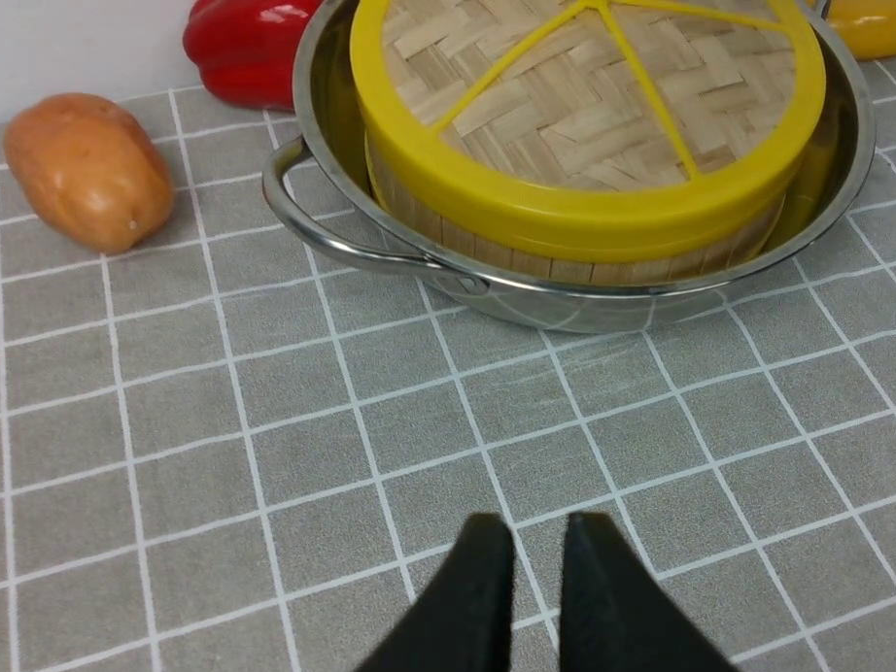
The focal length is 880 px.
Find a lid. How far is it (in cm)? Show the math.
Position in the image: (593, 124)
Endpoints: (367, 131), (812, 131)
Apparent size = 812 − 367 = 445 px
True size ≈ 19.1 cm
Distance from the camera = focal length × true size ÷ apparent size = 880 × 19.1 ÷ 445 = 37.8 cm
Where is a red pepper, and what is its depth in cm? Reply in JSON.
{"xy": [243, 32], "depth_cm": 44.6}
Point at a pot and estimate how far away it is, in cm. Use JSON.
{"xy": [533, 302], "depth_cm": 36.2}
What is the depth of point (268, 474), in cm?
36.3
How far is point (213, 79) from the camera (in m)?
0.468
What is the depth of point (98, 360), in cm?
38.8
